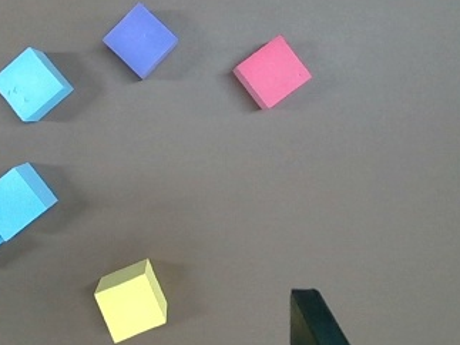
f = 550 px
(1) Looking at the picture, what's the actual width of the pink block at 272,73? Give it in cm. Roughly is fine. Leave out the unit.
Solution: 6
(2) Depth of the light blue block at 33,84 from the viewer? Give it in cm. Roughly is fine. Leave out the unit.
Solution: 62
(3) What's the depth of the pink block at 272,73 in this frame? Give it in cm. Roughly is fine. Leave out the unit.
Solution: 61
